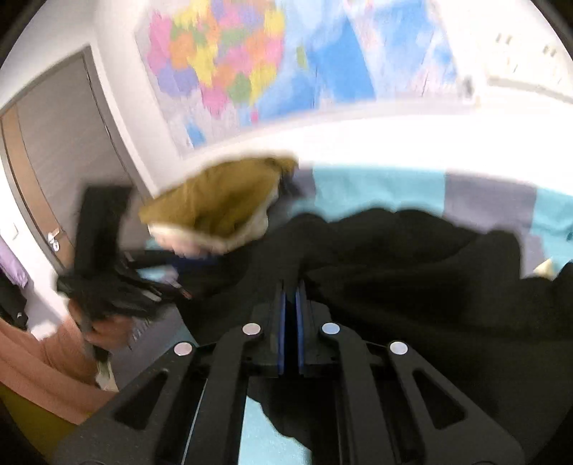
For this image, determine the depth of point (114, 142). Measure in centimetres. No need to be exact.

approx. 105 cm

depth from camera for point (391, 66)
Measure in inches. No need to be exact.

approx. 9 in

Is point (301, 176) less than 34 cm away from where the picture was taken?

nope

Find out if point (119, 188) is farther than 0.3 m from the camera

nope

